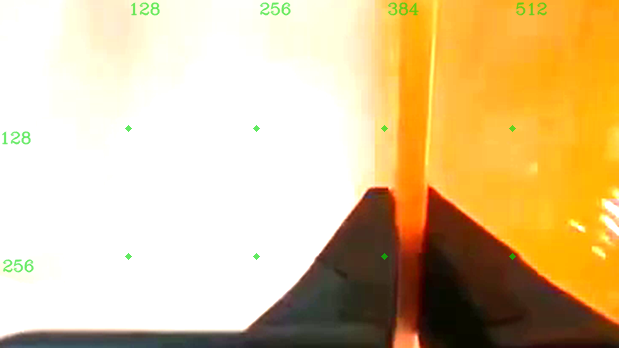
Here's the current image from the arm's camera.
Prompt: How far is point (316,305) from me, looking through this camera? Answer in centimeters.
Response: Along the camera's viewing axis, point (316,305) is 6.4 cm out.

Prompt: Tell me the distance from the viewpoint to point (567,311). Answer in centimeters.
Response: The distance between the lens and point (567,311) is 6.2 cm.

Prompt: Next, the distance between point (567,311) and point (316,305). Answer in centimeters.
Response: Measured point to point, point (567,311) and point (316,305) are 2.9 cm apart.

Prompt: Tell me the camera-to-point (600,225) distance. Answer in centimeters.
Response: The camera is separated from point (600,225) by 16.6 cm.

